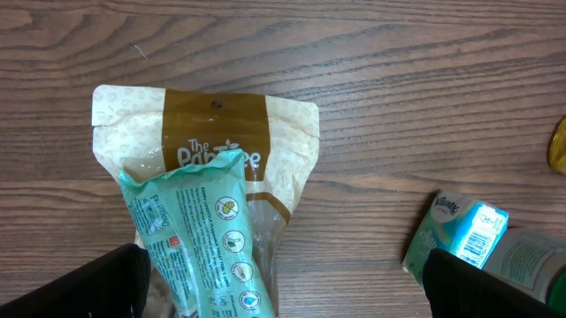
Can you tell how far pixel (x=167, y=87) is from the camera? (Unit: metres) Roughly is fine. 0.22 metres
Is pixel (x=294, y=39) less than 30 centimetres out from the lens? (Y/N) Y
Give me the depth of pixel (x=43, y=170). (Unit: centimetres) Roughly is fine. 21 centimetres
